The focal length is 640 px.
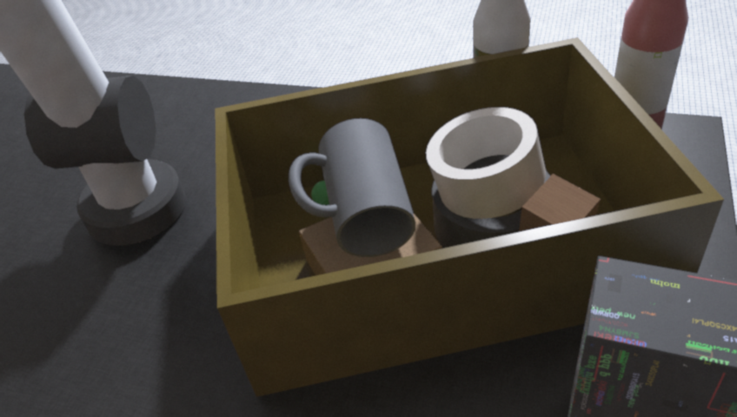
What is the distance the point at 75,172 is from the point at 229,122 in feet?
0.894

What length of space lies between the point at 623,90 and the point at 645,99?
0.104 meters

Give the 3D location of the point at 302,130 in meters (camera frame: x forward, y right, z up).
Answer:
(0.670, -0.069, 0.081)

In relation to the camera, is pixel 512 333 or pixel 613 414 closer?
pixel 613 414

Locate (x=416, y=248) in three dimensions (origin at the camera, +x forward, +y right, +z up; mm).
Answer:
(576, 43, -36)

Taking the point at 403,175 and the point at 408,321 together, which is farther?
the point at 403,175

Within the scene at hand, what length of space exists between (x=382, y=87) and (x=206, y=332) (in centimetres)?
29.5

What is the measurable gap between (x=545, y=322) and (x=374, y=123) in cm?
23.3

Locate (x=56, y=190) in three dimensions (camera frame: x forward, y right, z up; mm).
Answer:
(774, -377, 21)

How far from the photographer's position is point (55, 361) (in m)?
0.587

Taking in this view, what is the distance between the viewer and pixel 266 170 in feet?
2.283

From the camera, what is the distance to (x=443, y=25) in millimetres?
2621

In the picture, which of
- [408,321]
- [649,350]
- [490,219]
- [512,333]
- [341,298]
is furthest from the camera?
[490,219]

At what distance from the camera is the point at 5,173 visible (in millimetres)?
813

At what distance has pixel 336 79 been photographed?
7.913 feet

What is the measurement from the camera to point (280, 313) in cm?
47.2

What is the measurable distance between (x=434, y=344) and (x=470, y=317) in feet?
0.133

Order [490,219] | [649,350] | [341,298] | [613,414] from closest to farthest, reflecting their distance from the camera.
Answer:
[649,350], [613,414], [341,298], [490,219]

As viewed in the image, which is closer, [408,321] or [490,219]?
[408,321]

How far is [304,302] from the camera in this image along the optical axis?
46.9cm

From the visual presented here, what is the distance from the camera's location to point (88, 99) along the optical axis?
58.9 cm

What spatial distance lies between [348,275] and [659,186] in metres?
0.283

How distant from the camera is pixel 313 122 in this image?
0.666m
